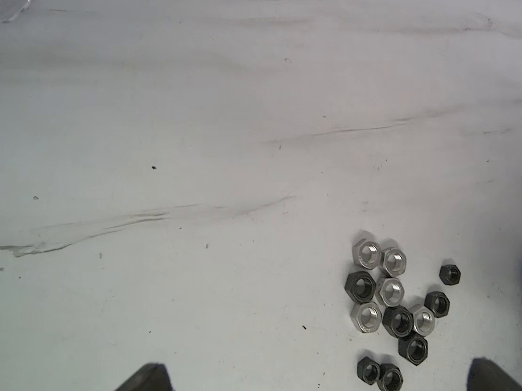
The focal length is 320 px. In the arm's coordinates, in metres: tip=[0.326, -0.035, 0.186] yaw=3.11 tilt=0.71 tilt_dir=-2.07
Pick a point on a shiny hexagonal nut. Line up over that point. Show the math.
Shiny hexagonal nut: pixel (436, 300)
Spot straight below the gripper: (230, 295)
Offset right in the image ≈ 0.192 m
Offset up in the image ≈ -0.013 m
Image right, in the arm's axes = (cos(yaw), sin(yaw)) = (cos(3.11), sin(3.11)) = (-1.000, 0.032)
Image up, in the arm's axes = (-sin(yaw), cos(yaw)) = (-0.032, -1.000)
Move = offset right × image right + offset up × image up = 0.192 × (-1.000, 0.032) + (-0.013) × (-0.032, -1.000) = (-0.192, 0.019) m
New position = tip + move = (0.326, -0.035) + (-0.192, 0.019) = (0.134, -0.016) m
Length of the move = √((-0.192)² + 0.019²) = 0.193 m
Lined up before the move (within 0.02 m)? 0.193 ≥ 0.02, so no
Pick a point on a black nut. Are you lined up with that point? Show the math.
Black nut: pixel (361, 284)
Spot straight below the gripper: (230, 295)
Offset right in the image ≈ 0.114 m
Offset up in the image ≈ 0.004 m
Image right, in the arm's axes = (cos(yaw), sin(yaw)) = (cos(3.11), sin(3.11)) = (-1.000, 0.032)
Image up, in the arm's axes = (-sin(yaw), cos(yaw)) = (-0.032, -1.000)
Move = offset right × image right + offset up × image up = 0.114 × (-1.000, 0.032) + 0.004 × (-0.032, -1.000) = (-0.114, 0.000) m
New position = tip + move = (0.326, -0.035) + (-0.114, 0.000) = (0.212, -0.035) m
Length of the move = √((-0.114)² + 0.000²) = 0.114 m
Lined up (within 0.02 m)? 0.114 ≥ 0.02, so no
